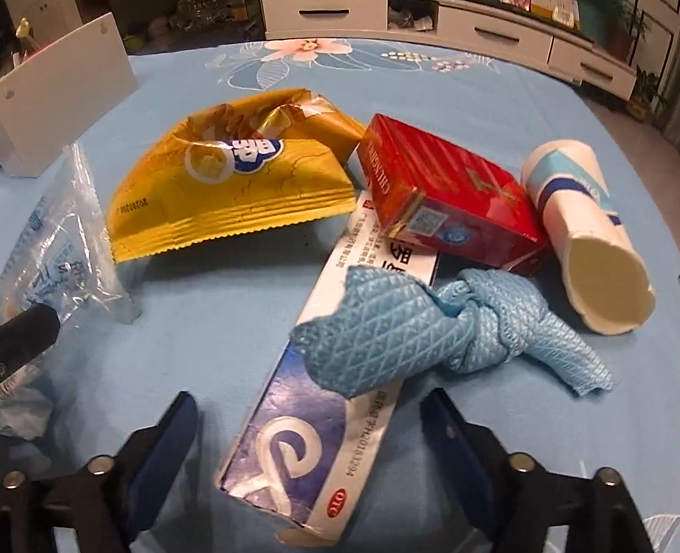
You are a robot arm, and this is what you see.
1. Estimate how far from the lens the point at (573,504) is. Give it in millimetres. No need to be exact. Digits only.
54
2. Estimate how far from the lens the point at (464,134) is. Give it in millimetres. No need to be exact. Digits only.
227
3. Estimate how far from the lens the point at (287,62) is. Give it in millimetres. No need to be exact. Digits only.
320
